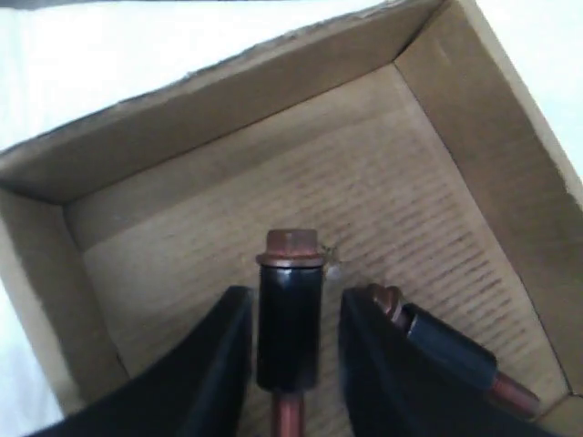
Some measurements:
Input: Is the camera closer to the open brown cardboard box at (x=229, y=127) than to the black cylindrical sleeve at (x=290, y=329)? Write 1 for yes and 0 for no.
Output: 0
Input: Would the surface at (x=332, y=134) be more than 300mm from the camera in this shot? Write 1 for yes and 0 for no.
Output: 0
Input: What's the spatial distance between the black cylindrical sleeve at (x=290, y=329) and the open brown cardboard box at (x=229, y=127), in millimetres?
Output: 85
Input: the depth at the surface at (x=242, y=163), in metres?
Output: 0.165
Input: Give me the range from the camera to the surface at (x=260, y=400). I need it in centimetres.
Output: 15.0
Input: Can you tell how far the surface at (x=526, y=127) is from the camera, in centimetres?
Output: 14.4
